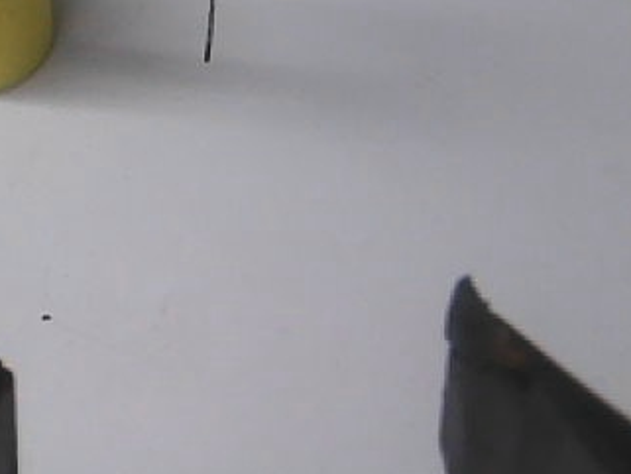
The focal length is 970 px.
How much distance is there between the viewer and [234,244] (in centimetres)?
36.6

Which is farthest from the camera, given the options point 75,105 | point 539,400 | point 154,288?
point 75,105

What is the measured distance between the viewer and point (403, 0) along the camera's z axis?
432 millimetres

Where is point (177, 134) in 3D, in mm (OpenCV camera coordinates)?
(-54, -40, 380)

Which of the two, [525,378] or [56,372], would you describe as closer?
[525,378]

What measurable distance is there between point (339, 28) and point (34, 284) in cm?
17.3

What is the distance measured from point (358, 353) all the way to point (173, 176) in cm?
9.6

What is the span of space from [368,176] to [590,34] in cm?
13.3

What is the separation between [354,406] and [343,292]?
42 mm

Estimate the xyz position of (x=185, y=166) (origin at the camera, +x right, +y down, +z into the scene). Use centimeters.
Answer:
(-5.0, -2.7, 37.5)

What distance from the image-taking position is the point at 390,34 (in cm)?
42.2

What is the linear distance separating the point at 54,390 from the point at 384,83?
0.185 metres

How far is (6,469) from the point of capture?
0.366 feet

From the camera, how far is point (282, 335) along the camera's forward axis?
0.355 m

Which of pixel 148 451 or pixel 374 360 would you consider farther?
pixel 374 360

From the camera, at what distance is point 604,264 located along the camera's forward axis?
0.394 meters

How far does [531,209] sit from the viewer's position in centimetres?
39.9

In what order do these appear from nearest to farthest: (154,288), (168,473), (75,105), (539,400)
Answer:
(539,400) < (168,473) < (154,288) < (75,105)

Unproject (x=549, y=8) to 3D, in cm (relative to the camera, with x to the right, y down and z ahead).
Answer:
(10.6, -10.4, 44.6)

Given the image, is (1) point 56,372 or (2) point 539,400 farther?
(1) point 56,372

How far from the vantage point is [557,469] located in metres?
0.087

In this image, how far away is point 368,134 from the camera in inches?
15.69

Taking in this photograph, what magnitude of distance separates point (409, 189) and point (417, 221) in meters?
0.014
